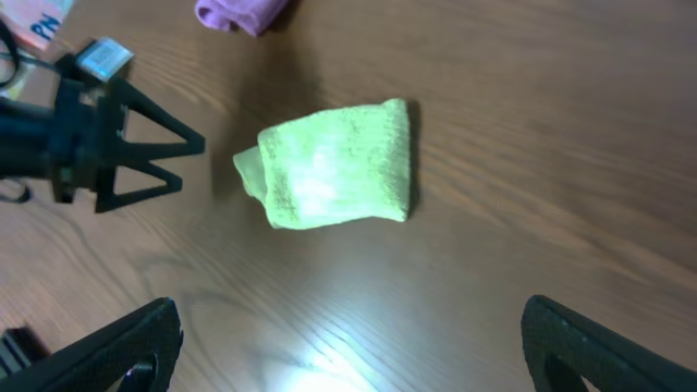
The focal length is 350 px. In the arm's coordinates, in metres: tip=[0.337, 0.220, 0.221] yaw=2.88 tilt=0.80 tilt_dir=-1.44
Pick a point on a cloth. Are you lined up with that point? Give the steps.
Cloth: pixel (339, 163)
Where the gripper would land if lowered vertically: (444, 310)
Gap right in the image ≈ -0.081 m
Gap up in the image ≈ 0.128 m
Image right, in the arm's axes = (cos(yaw), sin(yaw)) = (cos(2.88), sin(2.88)) = (-0.966, 0.259)
Image up, in the arm's axes = (-sin(yaw), cos(yaw)) = (-0.259, -0.966)
Move = gap right × image right + gap up × image up = -0.081 × (-0.966, 0.259) + 0.128 × (-0.259, -0.966) = (0.045, -0.145) m
New position = tip + move = (0.337, 0.220) + (0.045, -0.145) = (0.382, 0.075) m
Length of the move = √(0.045² + (-0.145)²) = 0.152 m
Lined up (within 0.02 m)? 0.152 ≥ 0.02, so no
